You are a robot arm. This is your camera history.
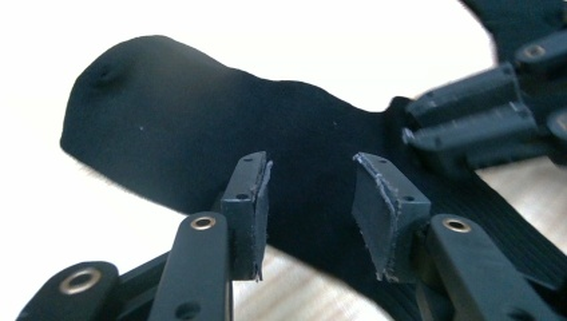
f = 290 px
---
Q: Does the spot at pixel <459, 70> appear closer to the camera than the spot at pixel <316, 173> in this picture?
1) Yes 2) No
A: 2) No
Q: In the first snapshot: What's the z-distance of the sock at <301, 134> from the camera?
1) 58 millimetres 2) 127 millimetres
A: 2) 127 millimetres
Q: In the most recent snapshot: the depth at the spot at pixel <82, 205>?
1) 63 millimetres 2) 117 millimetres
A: 2) 117 millimetres
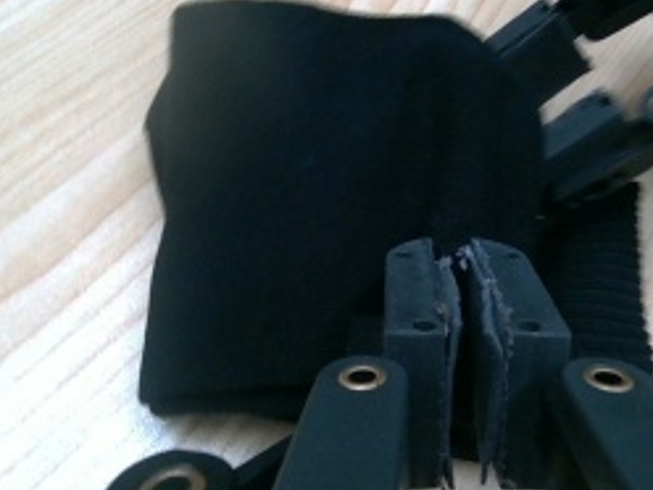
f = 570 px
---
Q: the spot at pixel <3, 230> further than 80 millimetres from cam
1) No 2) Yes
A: 2) Yes
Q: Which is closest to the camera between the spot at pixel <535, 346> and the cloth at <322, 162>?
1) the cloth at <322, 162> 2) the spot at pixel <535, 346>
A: 2) the spot at pixel <535, 346>
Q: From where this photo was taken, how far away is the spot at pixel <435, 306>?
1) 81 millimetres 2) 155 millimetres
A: 1) 81 millimetres
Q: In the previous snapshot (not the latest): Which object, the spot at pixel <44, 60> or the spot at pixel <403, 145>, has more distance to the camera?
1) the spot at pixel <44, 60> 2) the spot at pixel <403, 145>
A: 1) the spot at pixel <44, 60>
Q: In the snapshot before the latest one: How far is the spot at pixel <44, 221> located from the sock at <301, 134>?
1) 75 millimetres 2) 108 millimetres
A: 2) 108 millimetres
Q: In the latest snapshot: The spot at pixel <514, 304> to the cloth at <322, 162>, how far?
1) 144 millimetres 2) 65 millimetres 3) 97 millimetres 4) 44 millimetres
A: 4) 44 millimetres
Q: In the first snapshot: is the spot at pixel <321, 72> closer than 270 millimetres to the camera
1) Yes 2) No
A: 1) Yes
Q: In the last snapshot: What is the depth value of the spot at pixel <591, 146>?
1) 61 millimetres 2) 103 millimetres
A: 2) 103 millimetres
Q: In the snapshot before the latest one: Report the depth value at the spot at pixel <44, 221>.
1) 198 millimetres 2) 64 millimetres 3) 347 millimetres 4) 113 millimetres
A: 4) 113 millimetres
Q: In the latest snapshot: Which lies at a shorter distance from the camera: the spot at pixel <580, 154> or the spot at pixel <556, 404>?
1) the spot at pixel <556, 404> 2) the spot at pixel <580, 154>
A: 1) the spot at pixel <556, 404>
